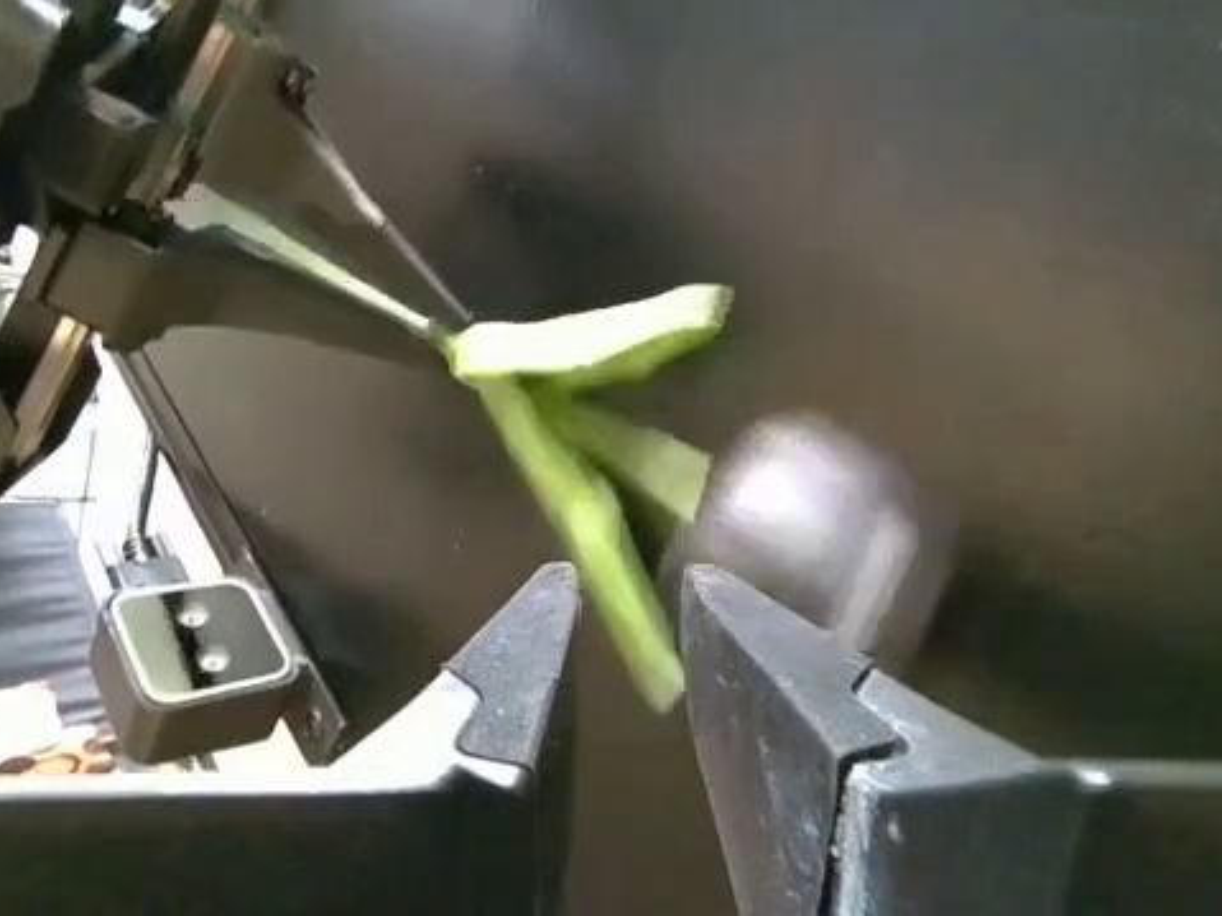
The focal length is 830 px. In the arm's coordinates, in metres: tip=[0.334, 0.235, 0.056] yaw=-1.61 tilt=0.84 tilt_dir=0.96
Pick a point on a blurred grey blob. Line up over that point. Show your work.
Blurred grey blob: at (807, 519)
Spot straight below the gripper: (785, 579)
Error right in the image ~ 0.003 m
Error up in the image ~ 0.010 m
Image right, in the arm's axes = (cos(yaw), sin(yaw)) = (cos(-1.61), sin(-1.61)) = (-0.039, -0.999)
Image up, in the arm's axes = (-sin(yaw), cos(yaw)) = (0.999, -0.039)
Move = error right * image right + error up * image up = 0.003 * (-0.039, -0.999) + 0.010 * (0.999, -0.039) = (0.010, -0.003) m
New position = tip + move = (0.334, 0.235) + (0.010, -0.003) = (0.344, 0.232) m
Distance to move = sqrt(0.010**2 + (-0.003)**2) = 0.010 m
Lined up before moving (within 0.02 m)? 0.010 < 0.02, so yes
